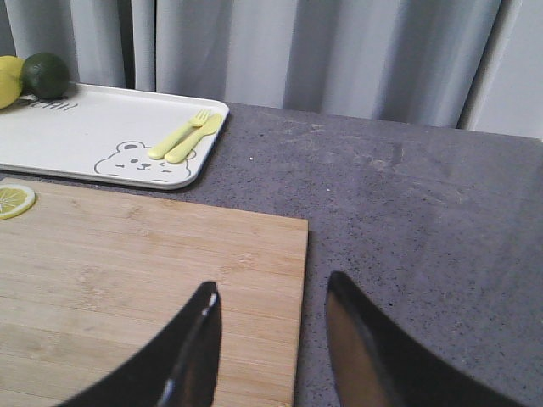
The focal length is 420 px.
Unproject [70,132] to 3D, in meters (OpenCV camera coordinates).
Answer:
(-0.267, -0.083, 0.568)

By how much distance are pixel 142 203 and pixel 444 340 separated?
303mm

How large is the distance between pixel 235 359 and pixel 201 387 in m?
0.216

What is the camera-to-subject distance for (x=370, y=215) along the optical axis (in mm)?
474

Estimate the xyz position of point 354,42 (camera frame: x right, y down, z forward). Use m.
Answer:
(0.138, -0.244, 0.678)

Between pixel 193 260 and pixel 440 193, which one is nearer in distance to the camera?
pixel 193 260

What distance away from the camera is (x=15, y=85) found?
602mm

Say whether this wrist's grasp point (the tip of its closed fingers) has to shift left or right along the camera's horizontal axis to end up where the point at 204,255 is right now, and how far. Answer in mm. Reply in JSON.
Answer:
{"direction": "left", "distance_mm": 61}

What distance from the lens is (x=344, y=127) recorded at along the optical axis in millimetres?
678

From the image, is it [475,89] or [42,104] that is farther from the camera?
[475,89]

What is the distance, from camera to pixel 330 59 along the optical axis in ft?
2.295

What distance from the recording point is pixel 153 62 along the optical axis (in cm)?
71.7

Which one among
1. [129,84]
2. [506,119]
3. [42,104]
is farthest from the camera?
[129,84]

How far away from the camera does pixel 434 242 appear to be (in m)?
0.441

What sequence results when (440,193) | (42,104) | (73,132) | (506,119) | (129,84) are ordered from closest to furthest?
1. (440,193)
2. (73,132)
3. (42,104)
4. (506,119)
5. (129,84)

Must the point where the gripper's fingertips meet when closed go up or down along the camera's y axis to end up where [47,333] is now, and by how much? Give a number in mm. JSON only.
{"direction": "down", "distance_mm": 66}

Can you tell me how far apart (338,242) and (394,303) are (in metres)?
0.086

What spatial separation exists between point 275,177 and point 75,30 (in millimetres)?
459

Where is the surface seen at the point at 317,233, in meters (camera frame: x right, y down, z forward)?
(0.051, 0.042, 0.436)

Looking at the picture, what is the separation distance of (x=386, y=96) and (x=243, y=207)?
383mm

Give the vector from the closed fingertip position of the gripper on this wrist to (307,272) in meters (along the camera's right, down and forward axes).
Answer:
(0.033, 0.041, 0.268)

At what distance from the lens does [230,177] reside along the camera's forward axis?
0.516 metres

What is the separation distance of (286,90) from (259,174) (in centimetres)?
25.6

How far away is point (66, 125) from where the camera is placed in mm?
587

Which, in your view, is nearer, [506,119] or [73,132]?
[73,132]

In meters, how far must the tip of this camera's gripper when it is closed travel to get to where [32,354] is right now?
0.241

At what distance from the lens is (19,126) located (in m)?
0.563
